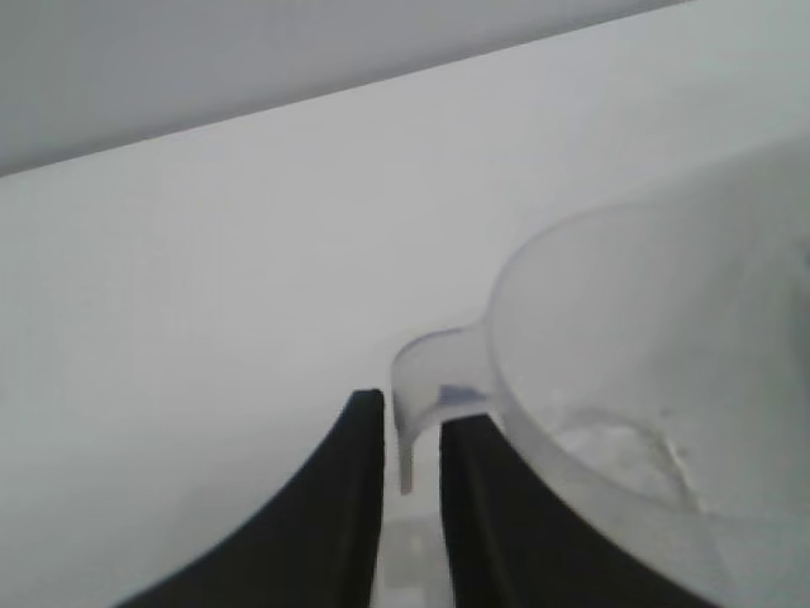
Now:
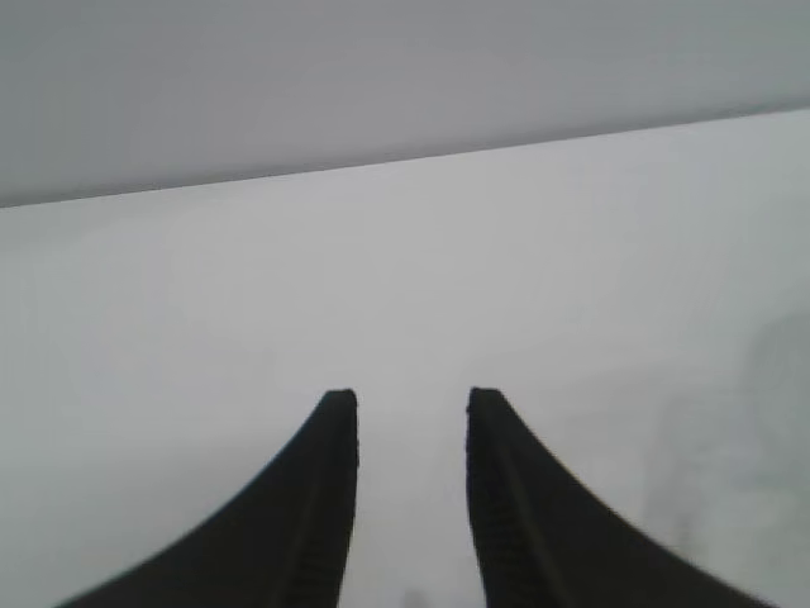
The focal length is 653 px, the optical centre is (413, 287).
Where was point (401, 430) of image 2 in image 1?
[126, 445]
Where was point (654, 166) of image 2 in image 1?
[443, 77]
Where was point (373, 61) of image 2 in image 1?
[71, 0]
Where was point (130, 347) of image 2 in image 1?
out of view
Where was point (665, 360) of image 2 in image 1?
[451, 288]
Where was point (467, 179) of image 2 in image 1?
[231, 126]
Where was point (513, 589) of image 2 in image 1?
on the gripper
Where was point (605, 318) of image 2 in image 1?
[385, 254]
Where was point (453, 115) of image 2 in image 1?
[200, 55]
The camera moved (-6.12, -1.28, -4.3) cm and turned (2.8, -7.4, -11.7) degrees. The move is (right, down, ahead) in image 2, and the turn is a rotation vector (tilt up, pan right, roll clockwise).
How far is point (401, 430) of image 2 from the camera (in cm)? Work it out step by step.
Match in image 1: (126, 445)
Lens distortion: small
Corrected for the turn = (126, 445) rotated by (-2.8, 7.4, 11.7) degrees = (191, 419)
Disparity in x = 191 − 401 = -210 px
Pixels from centre = 191 − 413 = -222 px
Depth = (focal length × move right − pixels from centre × move ahead) ÷ disparity = (653 × (-6.12) − (-222) × (-4.3)) ÷ (-210) = (-3996.36 − 954.6) ÷ (-210) = -4950.96 ÷ (-210) = 23.6 cm
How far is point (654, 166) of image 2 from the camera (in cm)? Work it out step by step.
Match in image 1: (443, 77)
Lens distortion: small
Corrected for the turn = (443, 77) rotated by (-2.8, 7.4, 11.7) degrees = (566, 127)
Disparity in x = 566 − 654 = -88 px
Pixels from centre = 566 − 413 = 153 px
Depth = (focal length × move right − pixels from centre × move ahead) ÷ disparity = (653 × (-6.12) − 153 × (-4.3)) ÷ (-88) = (-3996.36 − (-657.9)) ÷ (-88) = -3338.46 ÷ (-88) = 37.9 cm
